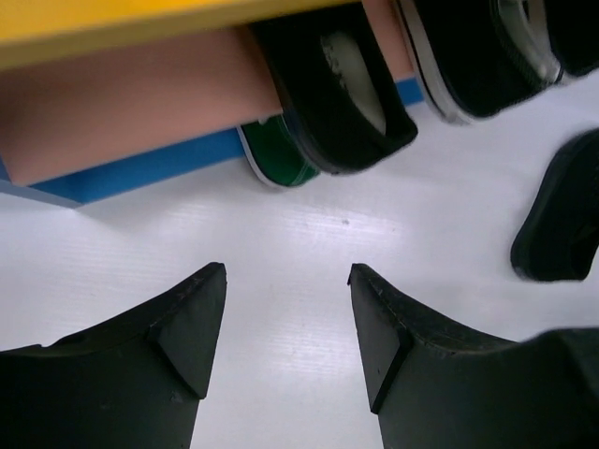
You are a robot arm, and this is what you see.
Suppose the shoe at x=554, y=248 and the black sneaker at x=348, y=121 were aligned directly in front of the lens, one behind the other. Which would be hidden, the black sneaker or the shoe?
The shoe.
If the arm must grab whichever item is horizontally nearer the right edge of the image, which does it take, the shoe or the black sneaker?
The shoe.
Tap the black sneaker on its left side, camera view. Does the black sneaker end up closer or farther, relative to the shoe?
Closer.
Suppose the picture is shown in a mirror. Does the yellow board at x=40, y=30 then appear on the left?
No.
